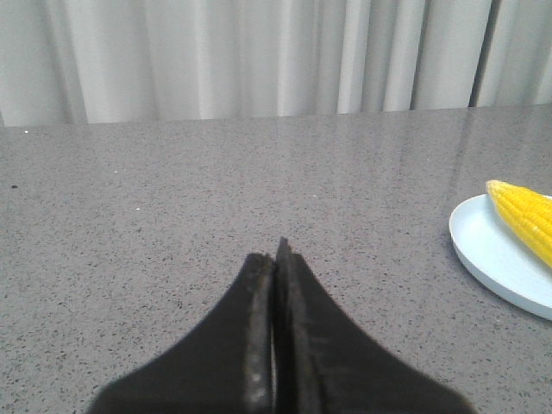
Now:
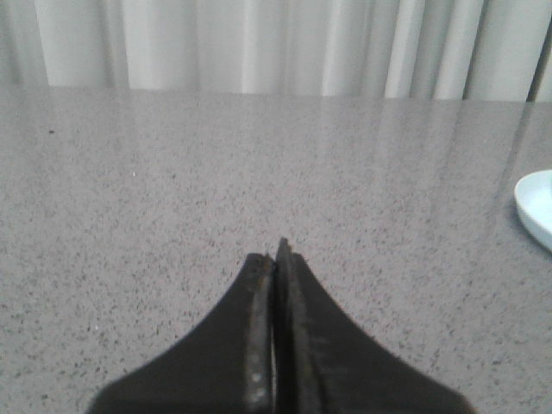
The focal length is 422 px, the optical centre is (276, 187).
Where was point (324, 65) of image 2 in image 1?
[278, 86]
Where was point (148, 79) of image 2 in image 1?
[106, 113]
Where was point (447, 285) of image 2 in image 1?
[391, 322]
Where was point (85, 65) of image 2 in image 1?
[41, 104]
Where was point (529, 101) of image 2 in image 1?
[471, 106]
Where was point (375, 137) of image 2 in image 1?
[329, 162]
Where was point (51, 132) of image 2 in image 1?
[13, 186]
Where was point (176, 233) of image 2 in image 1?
[146, 293]
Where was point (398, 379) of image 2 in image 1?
on the gripper
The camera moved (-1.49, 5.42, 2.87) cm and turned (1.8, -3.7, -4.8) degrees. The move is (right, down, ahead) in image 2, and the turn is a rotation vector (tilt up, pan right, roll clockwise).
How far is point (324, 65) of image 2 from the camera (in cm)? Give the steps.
Same point in image 1: (278, 86)
Lens distortion: small
With the camera's turn undone = (278, 86) rotated by (-1.8, 3.7, 4.8) degrees = (313, 101)
Disparity in y = 101 - 65 = 36 px
Pixels from centre = 101 - 187 = -86 px
Depth = (focal length * move down - pixels from centre * move ahead) / disparity = (422 * 5.42 - (-86) * 2.87) / 36 = (2287.24 - (-246.82)) / 36 = 2534.06 / 36 = 70.4 cm
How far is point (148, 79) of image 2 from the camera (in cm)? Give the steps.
Same point in image 1: (106, 113)
Lens distortion: small
With the camera's turn undone = (106, 113) rotated by (-1.8, 3.7, 4.8) degrees = (144, 116)
Disparity in y = 116 - 79 = 37 px
Pixels from centre = 116 - 187 = -71 px
Depth = (focal length * move down - pixels from centre * move ahead) / disparity = (422 * 5.42 - (-71) * 2.87) / 37 = (2287.24 - (-203.77)) / 37 = 2491.01 / 37 = 67.3 cm
